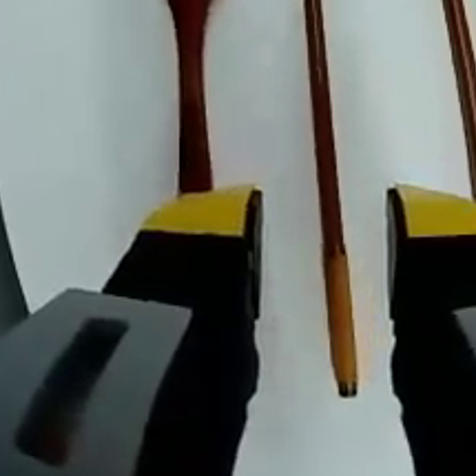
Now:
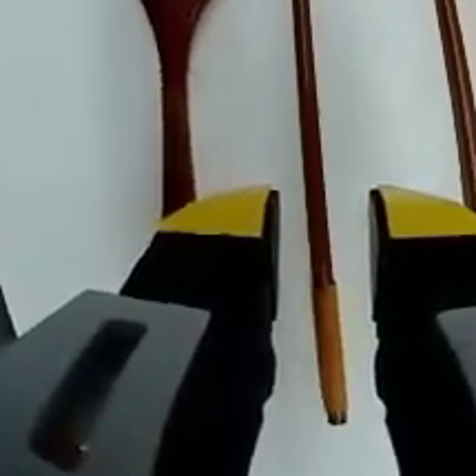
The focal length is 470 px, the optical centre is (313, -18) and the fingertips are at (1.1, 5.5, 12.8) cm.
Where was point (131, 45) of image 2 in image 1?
[147, 27]
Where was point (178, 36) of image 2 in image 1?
[193, 15]
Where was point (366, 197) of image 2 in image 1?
[383, 193]
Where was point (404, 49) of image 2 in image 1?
[408, 29]
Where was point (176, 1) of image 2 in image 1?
out of view
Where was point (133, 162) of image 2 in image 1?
[150, 144]
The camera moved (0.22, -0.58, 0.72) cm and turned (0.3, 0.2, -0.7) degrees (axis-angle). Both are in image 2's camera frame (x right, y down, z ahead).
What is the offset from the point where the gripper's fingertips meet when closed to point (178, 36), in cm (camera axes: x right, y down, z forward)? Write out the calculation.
Same point in image 1: (193, 15)
Lens distortion: small
Corrected for the turn = (193, 15) rotated by (-0.3, -0.2, 0.7) degrees = (191, 16)
Parallax in y = 16 - 36 = -20 px
Pixels from centre = 16 - (-18) = 34 px
Depth = (focal length * move down - pixels from centre * move ahead) / parallax = (470 * (-0.58) - 34 * 0.72) / (-20) = (-272.6 - 24.48) / (-20) = -297.08 / (-20) = 14.9 cm
Right of the camera ~ -4.5 cm
Down from the camera ~ 1.8 cm
From the fingertips = (right, down, depth) - fingertips = (-4.5, 1.8, 14.9) - (1.1, 5.5, 12.8) = (-5.6, -3.7, 2.1) cm
If I closed now, would that point be between the fingertips? no
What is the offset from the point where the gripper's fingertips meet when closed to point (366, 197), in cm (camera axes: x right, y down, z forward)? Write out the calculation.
Same point in image 1: (383, 193)
Lens distortion: too large to triangulate
Depth by eye ~ 13.9 cm
Right of the camera ~ 1.7 cm
Down from the camera ~ 6.9 cm
From the fingertips = (right, down, depth) - fingertips = (1.7, 6.9, 13.9) - (1.1, 5.5, 12.8) = (0.6, 1.4, 1.1) cm
If I closed now, would that point be between the fingertips? maybe
